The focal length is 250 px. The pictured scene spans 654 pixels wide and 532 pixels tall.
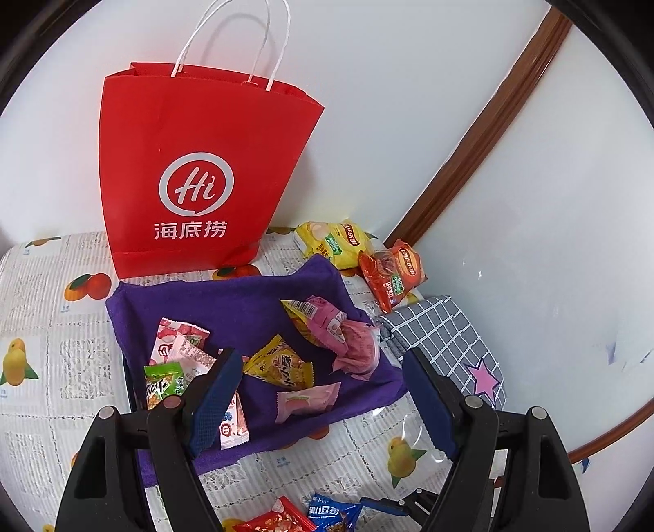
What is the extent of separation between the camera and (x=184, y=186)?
0.721 ft

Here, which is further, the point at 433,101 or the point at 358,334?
the point at 433,101

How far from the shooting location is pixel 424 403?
84mm

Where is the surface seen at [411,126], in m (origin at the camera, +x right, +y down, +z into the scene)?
(0.181, -0.322, 0.416)

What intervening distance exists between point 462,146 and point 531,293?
40.0 cm

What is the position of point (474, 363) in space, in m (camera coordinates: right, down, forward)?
(0.329, 0.171, 0.452)

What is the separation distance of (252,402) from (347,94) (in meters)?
0.458

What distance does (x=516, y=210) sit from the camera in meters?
0.449

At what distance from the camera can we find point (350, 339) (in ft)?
0.984

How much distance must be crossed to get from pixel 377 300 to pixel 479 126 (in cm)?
51.2

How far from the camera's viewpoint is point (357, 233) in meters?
0.521

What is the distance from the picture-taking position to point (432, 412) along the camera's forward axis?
7.7cm

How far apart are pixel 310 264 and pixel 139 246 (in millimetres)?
267

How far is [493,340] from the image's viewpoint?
1.726ft

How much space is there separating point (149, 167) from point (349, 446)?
0.387 m

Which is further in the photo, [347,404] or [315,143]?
[315,143]

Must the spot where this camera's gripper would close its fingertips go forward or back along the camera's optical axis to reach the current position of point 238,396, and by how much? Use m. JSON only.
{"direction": "forward", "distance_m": 0.103}

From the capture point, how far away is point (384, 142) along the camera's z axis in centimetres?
43.1

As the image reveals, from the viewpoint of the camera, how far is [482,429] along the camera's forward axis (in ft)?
0.181

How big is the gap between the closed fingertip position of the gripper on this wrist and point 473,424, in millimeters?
87

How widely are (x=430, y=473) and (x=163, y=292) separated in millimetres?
450

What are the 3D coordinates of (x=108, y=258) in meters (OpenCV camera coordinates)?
(-0.326, -0.040, 0.279)

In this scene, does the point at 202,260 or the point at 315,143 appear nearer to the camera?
the point at 202,260

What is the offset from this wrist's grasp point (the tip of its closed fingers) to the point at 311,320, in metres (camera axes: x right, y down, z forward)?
(-0.013, 0.010, 0.175)

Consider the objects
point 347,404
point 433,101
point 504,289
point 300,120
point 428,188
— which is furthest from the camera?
point 428,188

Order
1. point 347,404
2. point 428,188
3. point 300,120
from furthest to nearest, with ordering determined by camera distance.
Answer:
1. point 428,188
2. point 347,404
3. point 300,120

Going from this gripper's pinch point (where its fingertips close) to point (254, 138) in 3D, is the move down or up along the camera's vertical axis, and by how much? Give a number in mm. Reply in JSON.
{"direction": "up", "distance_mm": 181}
